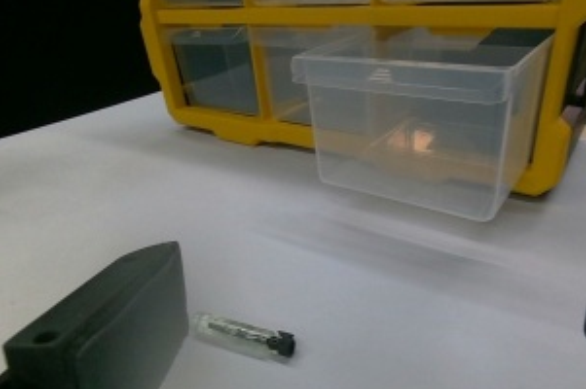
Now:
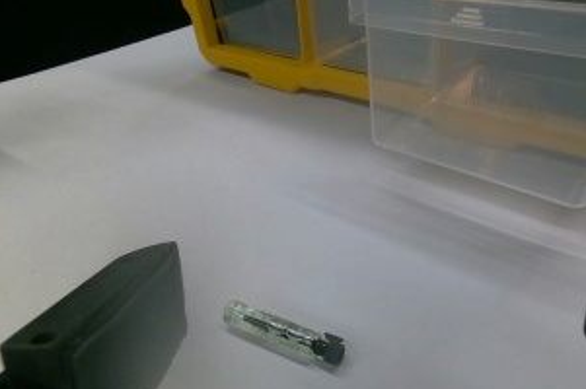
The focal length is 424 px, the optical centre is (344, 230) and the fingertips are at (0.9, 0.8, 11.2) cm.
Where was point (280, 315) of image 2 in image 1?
[239, 320]
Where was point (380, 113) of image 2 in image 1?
[326, 157]
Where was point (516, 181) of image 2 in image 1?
[438, 205]
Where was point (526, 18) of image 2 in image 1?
[422, 75]
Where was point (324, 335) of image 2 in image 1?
[277, 332]
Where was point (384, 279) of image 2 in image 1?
[330, 288]
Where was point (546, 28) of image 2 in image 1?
[437, 81]
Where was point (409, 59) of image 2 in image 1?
[350, 112]
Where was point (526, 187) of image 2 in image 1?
[446, 209]
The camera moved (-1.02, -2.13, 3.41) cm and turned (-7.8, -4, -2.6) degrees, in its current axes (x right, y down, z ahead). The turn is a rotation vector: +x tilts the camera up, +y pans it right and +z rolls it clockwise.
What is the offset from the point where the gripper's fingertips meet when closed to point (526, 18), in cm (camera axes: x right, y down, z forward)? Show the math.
Same point in image 1: (422, 75)
Lens distortion: small
Without the rotation = (422, 75) rotated by (7.8, 4, 2.6) degrees = (468, 7)
Disparity in x = 468 - 526 = -58 px
Pixels from centre = 468 - 344 = 124 px
Depth = (focal length * move right - pixels from centre * move ahead) / disparity = (424 * (-1.02) - 124 * 3.41) / (-58) = (-432.48 - 422.84) / (-58) = -855.32 / (-58) = 14.7 cm
Right of the camera = (x - centre x) * depth / focal length = (526 - 344) * 14.7 / 424 = 6.3 cm
Down from the camera = (y - centre y) * depth / focal length = (18 - 230) * 14.7 / 424 = -7.3 cm
Offset = (right, down, depth) - fingertips = (6.3, -7.3, 14.7) - (0.9, 0.8, 11.2) = (5.4, -8.1, 3.5) cm
Between the fingers? no
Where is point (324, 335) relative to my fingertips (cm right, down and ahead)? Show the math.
Same point in image 1: (277, 332)
Lens distortion: small
Without the rotation = (277, 332) rotated by (7.8, 4, 2.6) degrees = (305, 270)
Disparity in y = 270 - 335 = -65 px
Pixels from centre = 270 - 230 = 40 px
Depth = (focal length * move down - pixels from centre * move ahead) / disparity = (424 * (-2.13) - 40 * 3.41) / (-65) = (-903.12 - 136.4) / (-65) = -1039.52 / (-65) = 16.0 cm
Right of the camera = (x - centre x) * depth / focal length = (324 - 344) * 16.0 / 424 = -0.8 cm
Down from the camera = (y - centre y) * depth / focal length = (335 - 230) * 16.0 / 424 = 4.0 cm
Offset = (right, down, depth) - fingertips = (-0.8, 4.0, 16.0) - (0.9, 0.8, 11.2) = (-1.7, 3.2, 4.8) cm
Between the fingers? no
